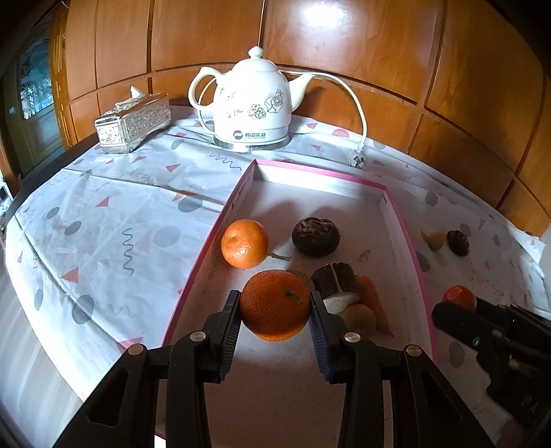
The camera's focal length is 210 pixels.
> Quick one: is the dark round fruit at (x=316, y=236) under 3 centimetres wide?
no
> checking depth order, the silver tissue box at (x=133, y=119) or the small yellow fruit at (x=360, y=319) nearer the camera?
the small yellow fruit
> Could you check which is nearer to the camera, the white electric kettle at (x=251, y=103) or the pink-rimmed tray at (x=207, y=241)?
the pink-rimmed tray
> Measure the cut dark fruit at (x=336, y=281) to the dark round fruit at (x=316, y=236), straight line. No need to be exact.
approx. 5 centimetres
